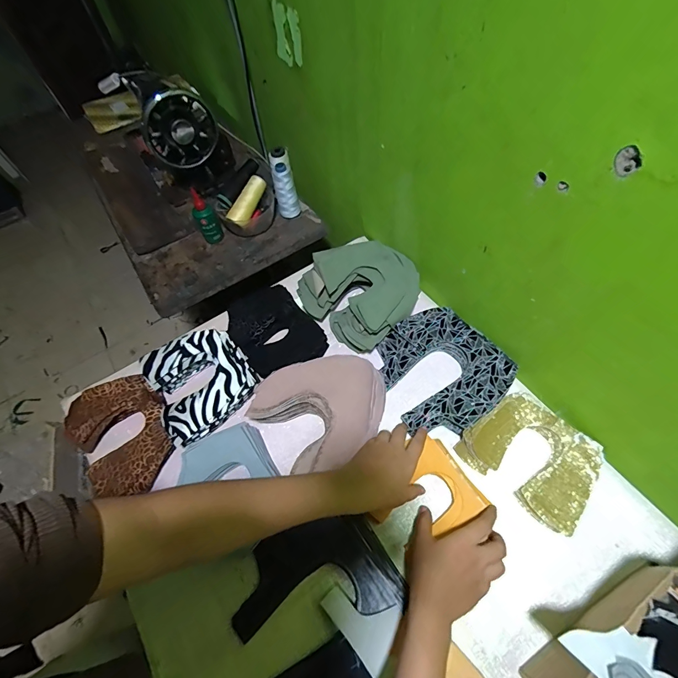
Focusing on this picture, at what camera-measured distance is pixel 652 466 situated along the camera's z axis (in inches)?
17.11

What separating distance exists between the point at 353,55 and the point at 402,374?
0.460m

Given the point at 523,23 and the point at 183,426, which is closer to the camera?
the point at 523,23

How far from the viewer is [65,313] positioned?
1596 millimetres

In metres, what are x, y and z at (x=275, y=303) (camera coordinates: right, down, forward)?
(-0.110, -0.061, 0.619)

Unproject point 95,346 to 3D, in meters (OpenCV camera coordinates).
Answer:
(-1.015, 0.031, 1.481)

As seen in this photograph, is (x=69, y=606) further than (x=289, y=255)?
No

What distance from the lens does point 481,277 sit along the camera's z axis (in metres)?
0.502

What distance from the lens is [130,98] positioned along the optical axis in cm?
97.5

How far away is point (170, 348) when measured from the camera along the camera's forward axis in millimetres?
568

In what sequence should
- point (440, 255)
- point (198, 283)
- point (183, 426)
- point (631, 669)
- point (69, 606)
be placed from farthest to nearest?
point (198, 283) > point (440, 255) > point (183, 426) > point (631, 669) > point (69, 606)

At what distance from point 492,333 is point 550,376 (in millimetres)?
99

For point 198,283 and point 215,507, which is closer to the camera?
point 215,507

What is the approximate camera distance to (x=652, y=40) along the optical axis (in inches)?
9.72

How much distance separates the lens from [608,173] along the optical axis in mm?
303

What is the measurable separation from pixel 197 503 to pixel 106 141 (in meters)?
1.081

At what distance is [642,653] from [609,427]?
9.45 inches

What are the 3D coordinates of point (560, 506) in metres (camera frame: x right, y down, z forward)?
(0.280, 0.211, 0.450)

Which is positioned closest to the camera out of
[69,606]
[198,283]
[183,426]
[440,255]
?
[69,606]

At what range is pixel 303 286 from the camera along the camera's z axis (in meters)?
0.629

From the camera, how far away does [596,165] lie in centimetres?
30.9

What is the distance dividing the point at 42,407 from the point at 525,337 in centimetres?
168.3

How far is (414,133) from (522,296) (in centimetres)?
25.5
